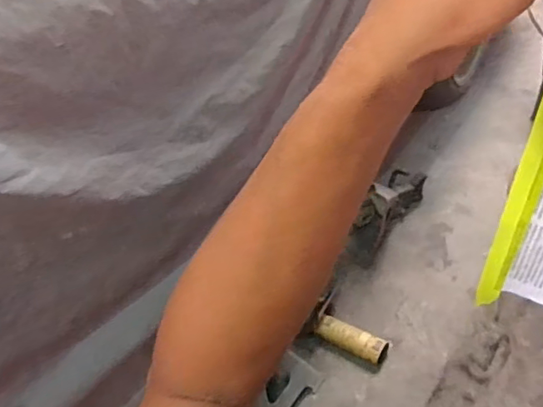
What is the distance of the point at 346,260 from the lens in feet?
4.406

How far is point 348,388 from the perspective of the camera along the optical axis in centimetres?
103.0

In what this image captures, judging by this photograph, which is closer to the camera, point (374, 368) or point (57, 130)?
point (57, 130)

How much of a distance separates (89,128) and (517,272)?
477 millimetres

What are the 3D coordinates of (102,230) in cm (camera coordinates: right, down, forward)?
(-20.5, 3.2, 64.4)

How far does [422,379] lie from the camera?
40.81 inches

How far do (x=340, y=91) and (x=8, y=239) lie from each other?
460mm

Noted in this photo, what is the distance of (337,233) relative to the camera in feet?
0.937

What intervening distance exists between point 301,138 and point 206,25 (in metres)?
0.522

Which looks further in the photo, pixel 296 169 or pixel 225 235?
pixel 225 235

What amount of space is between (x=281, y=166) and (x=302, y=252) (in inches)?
2.02

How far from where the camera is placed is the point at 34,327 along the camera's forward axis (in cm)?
62.7

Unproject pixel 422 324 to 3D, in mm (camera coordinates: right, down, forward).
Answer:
(329, 262, 1136)

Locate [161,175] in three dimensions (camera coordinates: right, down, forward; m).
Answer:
(-0.143, -0.037, 0.682)

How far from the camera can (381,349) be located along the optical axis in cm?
105.3

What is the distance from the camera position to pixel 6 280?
0.580 meters

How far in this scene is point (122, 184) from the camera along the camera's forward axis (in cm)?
63.7

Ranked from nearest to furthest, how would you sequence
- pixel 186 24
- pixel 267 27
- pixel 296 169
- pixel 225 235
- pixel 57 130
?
pixel 296 169
pixel 225 235
pixel 57 130
pixel 186 24
pixel 267 27

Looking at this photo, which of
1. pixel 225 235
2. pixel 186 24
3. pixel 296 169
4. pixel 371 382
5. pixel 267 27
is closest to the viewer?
pixel 296 169

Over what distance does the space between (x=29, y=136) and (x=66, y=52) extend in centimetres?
9.9

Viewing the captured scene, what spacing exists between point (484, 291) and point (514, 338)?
0.869 metres

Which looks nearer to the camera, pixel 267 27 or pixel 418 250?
pixel 267 27

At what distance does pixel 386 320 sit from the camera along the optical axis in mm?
1157
